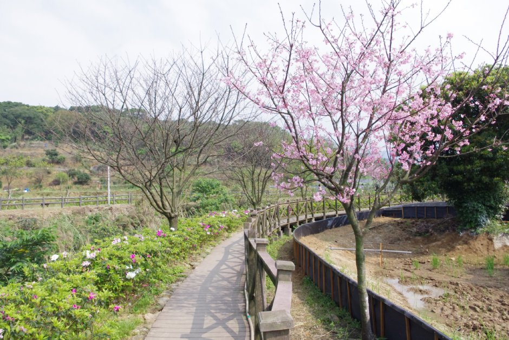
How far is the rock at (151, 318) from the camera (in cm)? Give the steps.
Opposite edges: (143, 315), (158, 315)
Physical size: about 21.4 cm
Size in the image = 158 - 143 = 15 px
Focal length: about 340 px
Distance = focal length * physical size / size in the image = 340 * 21.4 / 15 = 485.1 cm
